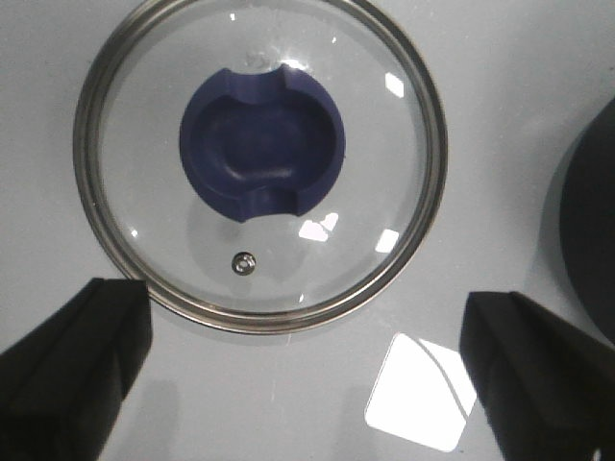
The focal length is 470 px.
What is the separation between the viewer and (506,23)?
0.786 feet

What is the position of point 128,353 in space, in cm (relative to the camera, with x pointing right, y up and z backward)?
(-3.4, -2.7, -8.9)

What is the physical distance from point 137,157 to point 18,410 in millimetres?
176

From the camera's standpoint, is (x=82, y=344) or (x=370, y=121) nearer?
(x=82, y=344)

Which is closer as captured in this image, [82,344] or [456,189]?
[82,344]

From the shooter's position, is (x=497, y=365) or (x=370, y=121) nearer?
(x=497, y=365)

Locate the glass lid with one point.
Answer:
[260, 157]

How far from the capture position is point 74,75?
22.7cm

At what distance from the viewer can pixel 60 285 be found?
0.749ft

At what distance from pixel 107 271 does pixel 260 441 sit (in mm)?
113

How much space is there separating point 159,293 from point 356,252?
9.7 centimetres

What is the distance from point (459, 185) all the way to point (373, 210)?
46 mm

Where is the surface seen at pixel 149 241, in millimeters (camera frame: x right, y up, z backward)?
(-77, -16, -230)

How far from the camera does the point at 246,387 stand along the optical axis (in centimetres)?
23.5

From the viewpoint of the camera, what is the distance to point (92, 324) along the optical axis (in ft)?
0.284

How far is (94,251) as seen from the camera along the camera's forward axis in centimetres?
22.9

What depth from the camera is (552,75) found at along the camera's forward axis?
0.789 feet

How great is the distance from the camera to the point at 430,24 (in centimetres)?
23.8
